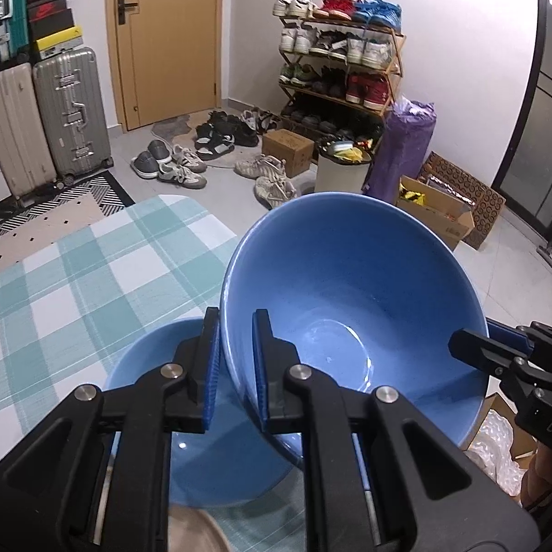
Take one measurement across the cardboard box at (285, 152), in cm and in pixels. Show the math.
Real size ≈ 33.8 cm
Edges: (262, 143), (310, 162)
Size in pixels = sqrt((310 - 262)^2 + (162 - 143)^2) = 52 px
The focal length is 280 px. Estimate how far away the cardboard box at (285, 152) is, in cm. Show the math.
Distance from the camera = focal length * real size / size in pixels = 280 * 33.8 / 52 = 182.0 cm
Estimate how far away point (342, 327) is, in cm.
20.3
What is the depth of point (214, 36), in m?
2.17
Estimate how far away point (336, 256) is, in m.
0.20
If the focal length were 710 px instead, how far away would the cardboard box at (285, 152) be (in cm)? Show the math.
Distance from the camera = focal length * real size / size in pixels = 710 * 33.8 / 52 = 461.5 cm
